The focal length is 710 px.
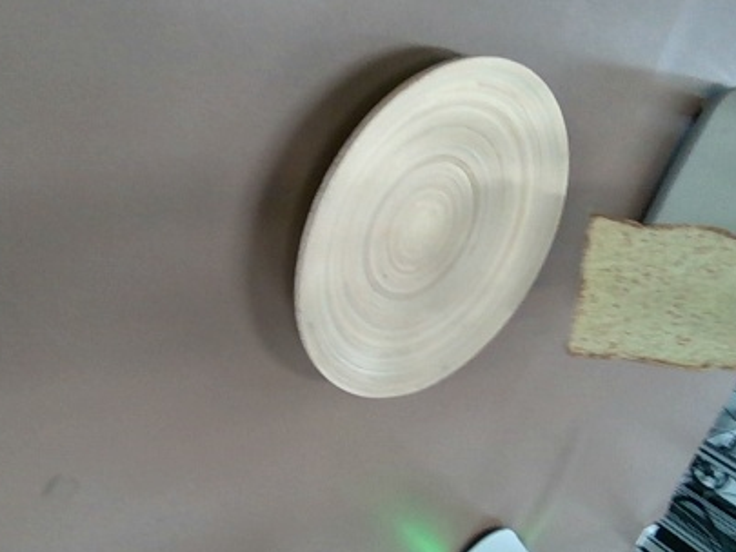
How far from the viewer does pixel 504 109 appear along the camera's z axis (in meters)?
0.597

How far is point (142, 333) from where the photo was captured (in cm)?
49.6

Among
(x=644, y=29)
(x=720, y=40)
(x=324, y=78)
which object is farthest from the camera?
(x=720, y=40)

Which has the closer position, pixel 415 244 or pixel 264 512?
pixel 415 244

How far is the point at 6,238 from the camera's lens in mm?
405

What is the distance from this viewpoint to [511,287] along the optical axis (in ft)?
2.327

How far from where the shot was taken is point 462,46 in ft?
1.902

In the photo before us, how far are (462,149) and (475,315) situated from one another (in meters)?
0.171

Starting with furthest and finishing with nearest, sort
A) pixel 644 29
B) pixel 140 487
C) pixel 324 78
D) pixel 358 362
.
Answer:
1. pixel 644 29
2. pixel 358 362
3. pixel 140 487
4. pixel 324 78

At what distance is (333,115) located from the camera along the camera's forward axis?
20.72 inches

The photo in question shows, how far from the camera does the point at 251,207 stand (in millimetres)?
513

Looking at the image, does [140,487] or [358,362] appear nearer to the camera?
[140,487]

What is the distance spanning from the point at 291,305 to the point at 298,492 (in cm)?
22.7

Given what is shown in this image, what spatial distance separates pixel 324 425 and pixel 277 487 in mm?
76

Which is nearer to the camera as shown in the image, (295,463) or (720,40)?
(295,463)

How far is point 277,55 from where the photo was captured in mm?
474

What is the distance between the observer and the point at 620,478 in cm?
127.2

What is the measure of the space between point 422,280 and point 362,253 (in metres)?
0.087

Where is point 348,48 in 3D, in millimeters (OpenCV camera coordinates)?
(-15, -159, 510)

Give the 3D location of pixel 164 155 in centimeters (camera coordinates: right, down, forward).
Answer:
(-13.1, -7.8, 45.1)

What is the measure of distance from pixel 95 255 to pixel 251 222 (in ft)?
0.389

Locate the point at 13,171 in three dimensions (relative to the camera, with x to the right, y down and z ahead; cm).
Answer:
(-20.4, -6.1, 39.3)

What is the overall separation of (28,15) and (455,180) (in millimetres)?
361
